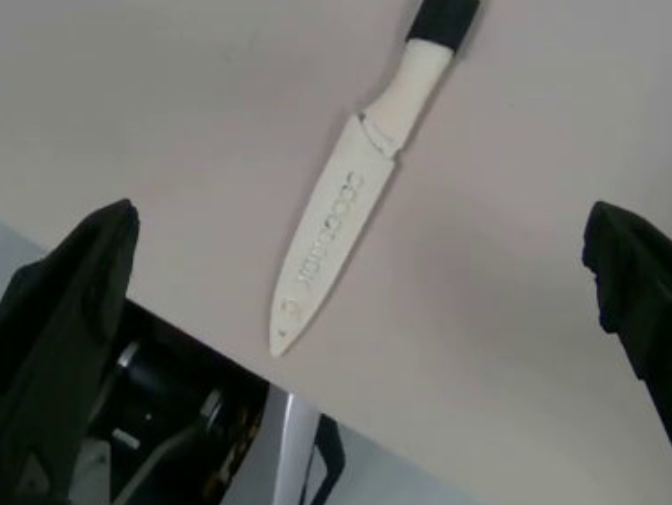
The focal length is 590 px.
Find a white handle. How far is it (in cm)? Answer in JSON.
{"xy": [444, 17], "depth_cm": 23.4}
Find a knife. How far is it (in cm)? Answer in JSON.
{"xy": [376, 132], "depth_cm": 24.5}
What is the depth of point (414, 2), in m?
0.246
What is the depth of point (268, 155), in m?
0.260
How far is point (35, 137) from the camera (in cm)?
27.5
